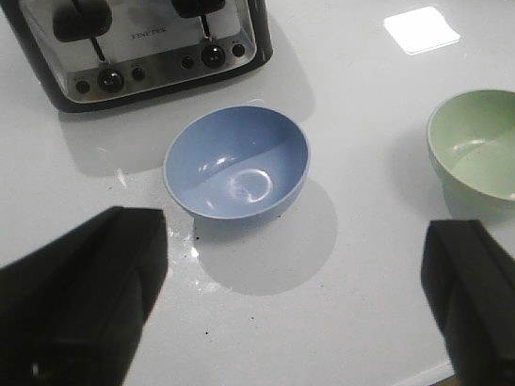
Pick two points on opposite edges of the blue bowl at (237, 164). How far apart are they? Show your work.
Physical span ≈ 13.2 cm
Edges: (164, 163), (308, 163)
Span in the image = 308 - 164 = 144 px
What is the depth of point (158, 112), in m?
0.546
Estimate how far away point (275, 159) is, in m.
0.472
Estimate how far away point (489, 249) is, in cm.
9.7
